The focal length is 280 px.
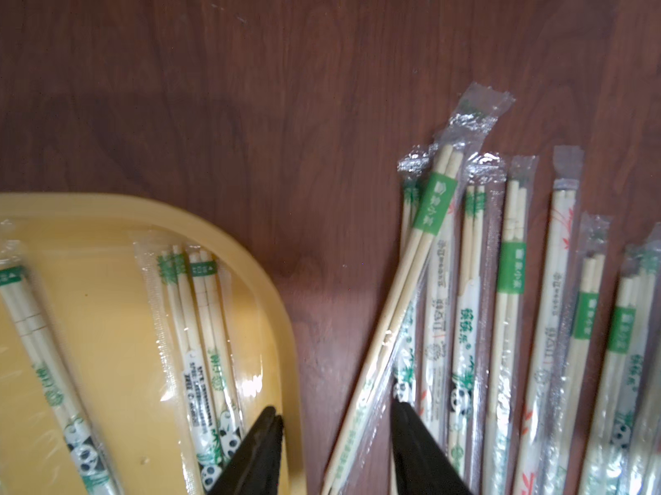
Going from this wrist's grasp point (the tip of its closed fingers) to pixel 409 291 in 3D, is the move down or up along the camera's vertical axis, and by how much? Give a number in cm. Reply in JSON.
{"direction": "up", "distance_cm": 3.0}

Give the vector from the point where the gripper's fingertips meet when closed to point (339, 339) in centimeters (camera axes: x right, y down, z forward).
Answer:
(0.1, -0.5, 5.5)

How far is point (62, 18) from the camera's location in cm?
12.4

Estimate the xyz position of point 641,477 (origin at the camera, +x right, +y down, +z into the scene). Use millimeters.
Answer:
(206, 142, 173)

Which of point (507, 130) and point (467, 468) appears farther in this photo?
point (467, 468)

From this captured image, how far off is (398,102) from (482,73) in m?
0.04

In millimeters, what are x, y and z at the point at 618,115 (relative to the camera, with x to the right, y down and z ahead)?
(157, -67, 145)

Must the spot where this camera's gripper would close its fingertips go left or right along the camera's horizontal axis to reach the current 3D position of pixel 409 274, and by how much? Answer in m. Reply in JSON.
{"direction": "right", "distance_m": 0.038}

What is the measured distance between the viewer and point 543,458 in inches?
6.70

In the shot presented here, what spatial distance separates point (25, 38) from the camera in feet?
0.41

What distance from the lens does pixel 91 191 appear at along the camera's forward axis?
133mm

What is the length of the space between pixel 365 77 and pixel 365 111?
1.5 centimetres

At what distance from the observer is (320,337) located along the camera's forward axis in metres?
0.15

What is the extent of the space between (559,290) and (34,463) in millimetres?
296

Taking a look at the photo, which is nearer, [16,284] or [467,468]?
[16,284]

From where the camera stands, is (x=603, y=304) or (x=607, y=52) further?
(x=603, y=304)

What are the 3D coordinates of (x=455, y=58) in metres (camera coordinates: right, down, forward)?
(0.062, -0.088, 0.136)

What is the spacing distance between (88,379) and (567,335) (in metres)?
0.27

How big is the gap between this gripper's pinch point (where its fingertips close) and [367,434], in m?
0.09

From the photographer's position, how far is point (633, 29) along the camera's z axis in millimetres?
140

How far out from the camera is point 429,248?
0.14m

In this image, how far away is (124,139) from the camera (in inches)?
5.18

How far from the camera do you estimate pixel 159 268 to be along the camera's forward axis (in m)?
0.14

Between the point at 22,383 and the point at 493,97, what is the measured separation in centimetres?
27.2

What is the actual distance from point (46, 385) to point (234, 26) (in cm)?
18.5
